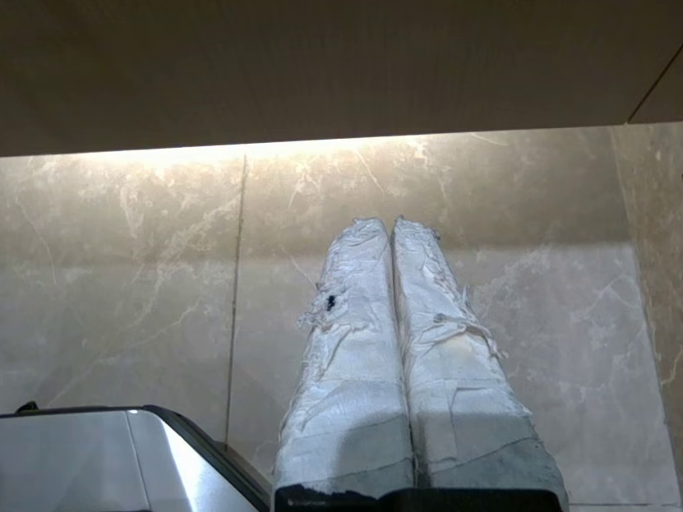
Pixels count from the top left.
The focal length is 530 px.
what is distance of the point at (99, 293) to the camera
73.1 centimetres
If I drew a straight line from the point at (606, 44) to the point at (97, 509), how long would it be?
58.9 centimetres
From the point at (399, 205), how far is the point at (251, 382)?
31.9 centimetres
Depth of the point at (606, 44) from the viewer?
44.4 centimetres
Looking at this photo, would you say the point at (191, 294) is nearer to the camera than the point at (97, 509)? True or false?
False
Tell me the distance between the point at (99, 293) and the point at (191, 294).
12.8 centimetres
